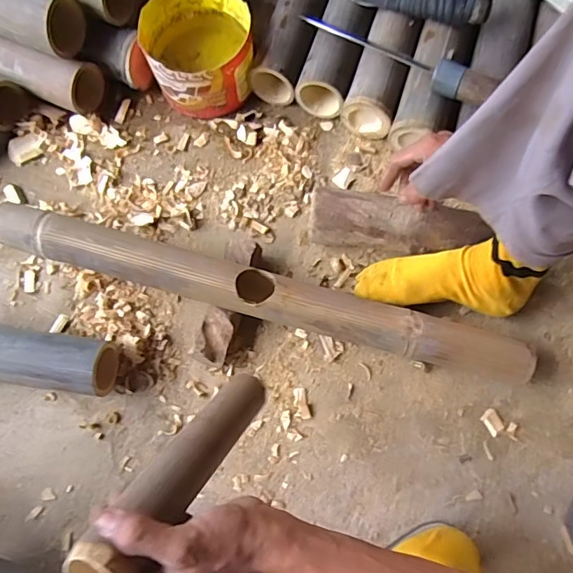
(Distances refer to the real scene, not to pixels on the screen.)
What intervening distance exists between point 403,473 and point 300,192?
0.394 meters

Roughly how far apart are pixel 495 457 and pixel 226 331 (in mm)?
360

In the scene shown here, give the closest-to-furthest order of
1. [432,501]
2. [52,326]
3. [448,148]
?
[448,148] < [432,501] < [52,326]

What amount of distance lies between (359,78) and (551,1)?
27.6 cm

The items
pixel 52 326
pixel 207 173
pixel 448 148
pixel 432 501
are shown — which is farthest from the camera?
pixel 207 173

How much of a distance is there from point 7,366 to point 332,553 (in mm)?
437

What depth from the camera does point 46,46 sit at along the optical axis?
65.3 cm

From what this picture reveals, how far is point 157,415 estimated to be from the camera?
0.595 m

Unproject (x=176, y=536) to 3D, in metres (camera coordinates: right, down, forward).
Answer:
(-0.068, 0.155, 0.290)

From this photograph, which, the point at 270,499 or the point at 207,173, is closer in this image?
the point at 270,499

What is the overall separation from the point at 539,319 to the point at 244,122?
492 mm

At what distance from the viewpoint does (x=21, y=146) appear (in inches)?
28.08

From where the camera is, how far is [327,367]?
1.966ft

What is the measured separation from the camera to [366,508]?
549mm

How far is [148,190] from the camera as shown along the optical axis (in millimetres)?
687

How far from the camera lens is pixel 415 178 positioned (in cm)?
43.3

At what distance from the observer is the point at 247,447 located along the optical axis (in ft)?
1.890

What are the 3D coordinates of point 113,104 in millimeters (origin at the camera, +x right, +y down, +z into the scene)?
(-257, -269, 735)

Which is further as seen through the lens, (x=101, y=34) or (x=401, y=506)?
(x=101, y=34)

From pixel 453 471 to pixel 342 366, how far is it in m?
0.182

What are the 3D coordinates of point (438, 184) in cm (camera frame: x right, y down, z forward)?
(13.6, -9.0, 42.0)

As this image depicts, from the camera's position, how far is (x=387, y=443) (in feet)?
1.860

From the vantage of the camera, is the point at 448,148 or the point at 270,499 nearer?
the point at 448,148
